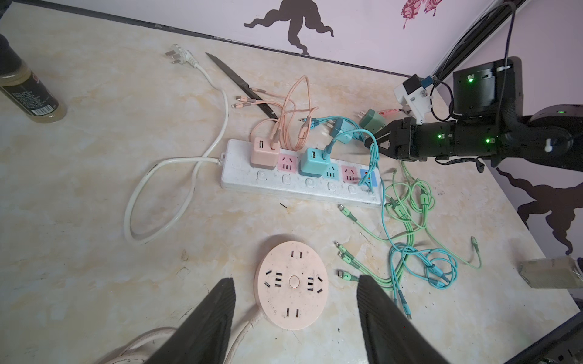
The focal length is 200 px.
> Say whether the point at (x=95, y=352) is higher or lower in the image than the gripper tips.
In the image, the point at (x=95, y=352) appears lower than the gripper tips.
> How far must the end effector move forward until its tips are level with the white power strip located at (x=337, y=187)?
Approximately 0.256 m.
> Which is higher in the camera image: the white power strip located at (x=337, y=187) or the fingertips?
The white power strip located at (x=337, y=187) is higher in the camera image.
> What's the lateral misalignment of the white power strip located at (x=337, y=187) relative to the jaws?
That's 0.078 m right.
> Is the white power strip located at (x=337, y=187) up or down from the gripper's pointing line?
It's down in the gripper's frame.
